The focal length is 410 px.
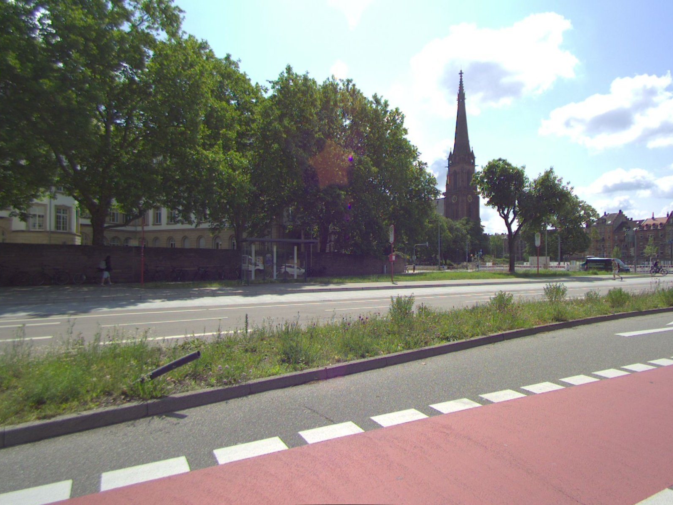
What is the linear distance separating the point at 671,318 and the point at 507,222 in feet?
104

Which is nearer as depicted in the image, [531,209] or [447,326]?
[447,326]

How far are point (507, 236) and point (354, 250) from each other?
15.8 m

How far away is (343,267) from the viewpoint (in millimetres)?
45215

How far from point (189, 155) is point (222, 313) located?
1440 cm

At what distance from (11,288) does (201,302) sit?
981cm

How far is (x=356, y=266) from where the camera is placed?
47.7 metres

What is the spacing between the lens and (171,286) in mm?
20401

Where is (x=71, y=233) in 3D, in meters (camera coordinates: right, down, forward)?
(-30.98, -2.12, 49.46)

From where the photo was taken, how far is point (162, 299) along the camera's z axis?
56.4 feet

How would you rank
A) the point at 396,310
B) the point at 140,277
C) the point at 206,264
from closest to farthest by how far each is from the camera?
the point at 396,310, the point at 140,277, the point at 206,264

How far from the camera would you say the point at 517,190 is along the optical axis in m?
39.9

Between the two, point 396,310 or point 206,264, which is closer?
point 396,310

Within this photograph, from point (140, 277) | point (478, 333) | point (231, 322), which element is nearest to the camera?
point (478, 333)

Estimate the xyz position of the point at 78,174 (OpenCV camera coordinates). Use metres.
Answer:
(-14.69, -4.25, 24.02)

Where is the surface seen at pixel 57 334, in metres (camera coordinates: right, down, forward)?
(-5.57, 1.58, 8.44)

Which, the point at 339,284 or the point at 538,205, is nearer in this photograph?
the point at 339,284

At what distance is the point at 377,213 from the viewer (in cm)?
5161

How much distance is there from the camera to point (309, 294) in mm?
19196

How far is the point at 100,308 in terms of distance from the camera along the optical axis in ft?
47.0

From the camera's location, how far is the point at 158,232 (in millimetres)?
63663

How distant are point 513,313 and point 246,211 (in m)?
33.8

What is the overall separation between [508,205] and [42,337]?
41145 millimetres
